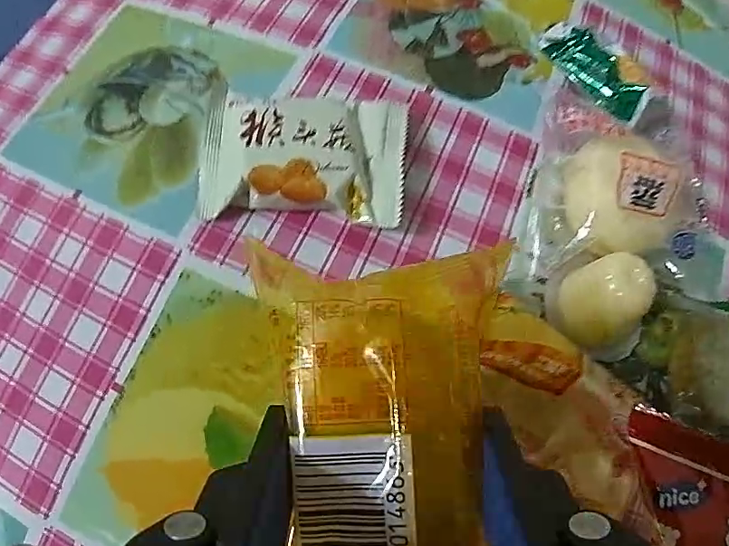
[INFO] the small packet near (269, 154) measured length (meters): 0.088
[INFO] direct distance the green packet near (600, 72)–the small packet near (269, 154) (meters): 0.150
